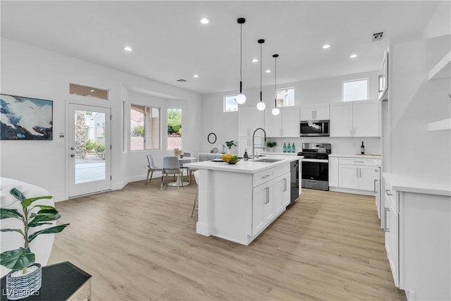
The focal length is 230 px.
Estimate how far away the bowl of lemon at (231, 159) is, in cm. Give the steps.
Opposite edges: (221, 156), (239, 160)
Actual size ≈ 23.6 cm
Apparent size = √((239 - 221)² + (160 - 156)²) = 18 px
Distance = focal length × actual size / apparent size = 230 × 23.6 / 18 = 301.6 cm
